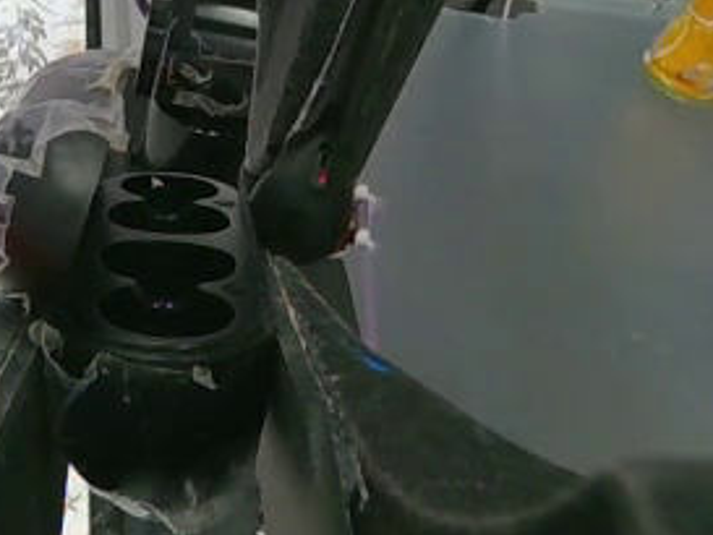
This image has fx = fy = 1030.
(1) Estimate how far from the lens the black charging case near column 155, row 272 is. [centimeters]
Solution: 12.0 cm
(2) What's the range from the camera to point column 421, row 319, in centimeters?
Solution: 56.4 cm
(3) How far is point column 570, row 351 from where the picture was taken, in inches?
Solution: 22.9 in
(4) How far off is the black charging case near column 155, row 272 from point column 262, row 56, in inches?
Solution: 2.4 in
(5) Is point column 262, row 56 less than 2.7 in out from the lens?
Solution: no
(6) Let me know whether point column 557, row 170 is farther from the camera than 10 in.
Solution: yes
